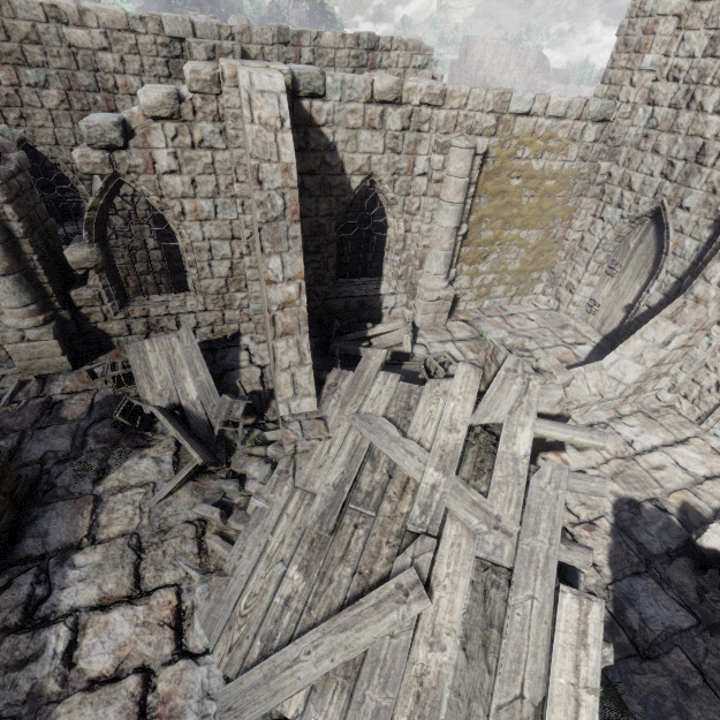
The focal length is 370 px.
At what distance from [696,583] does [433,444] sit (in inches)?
197

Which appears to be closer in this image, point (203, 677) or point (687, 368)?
point (203, 677)

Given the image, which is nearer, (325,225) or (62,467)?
(62,467)

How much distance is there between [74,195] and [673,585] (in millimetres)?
24111

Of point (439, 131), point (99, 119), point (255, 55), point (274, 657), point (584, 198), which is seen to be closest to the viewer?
point (274, 657)

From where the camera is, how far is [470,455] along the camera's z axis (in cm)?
592

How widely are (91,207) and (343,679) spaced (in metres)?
9.23

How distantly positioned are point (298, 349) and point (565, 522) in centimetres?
591

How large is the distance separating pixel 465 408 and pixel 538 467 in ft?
4.69

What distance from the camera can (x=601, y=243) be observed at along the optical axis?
10951mm

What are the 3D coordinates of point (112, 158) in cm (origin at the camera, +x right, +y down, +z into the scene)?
(-477, -389, 712)

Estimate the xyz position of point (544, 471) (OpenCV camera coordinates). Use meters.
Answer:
(2.73, 1.65, 5.44)

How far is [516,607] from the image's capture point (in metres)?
4.55

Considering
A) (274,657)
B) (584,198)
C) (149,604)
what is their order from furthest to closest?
(584,198), (149,604), (274,657)

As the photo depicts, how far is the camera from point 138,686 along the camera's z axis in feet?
15.5

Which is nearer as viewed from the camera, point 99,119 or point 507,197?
point 99,119

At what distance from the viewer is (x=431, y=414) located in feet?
21.4

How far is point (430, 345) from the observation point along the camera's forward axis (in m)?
10.7

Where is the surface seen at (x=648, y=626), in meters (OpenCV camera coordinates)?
(4.40, 4.06, 5.63)

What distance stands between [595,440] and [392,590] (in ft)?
12.3

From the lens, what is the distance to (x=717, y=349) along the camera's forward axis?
28.0 feet

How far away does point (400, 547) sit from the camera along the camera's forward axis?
17.4 ft

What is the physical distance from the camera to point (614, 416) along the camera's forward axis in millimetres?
9078
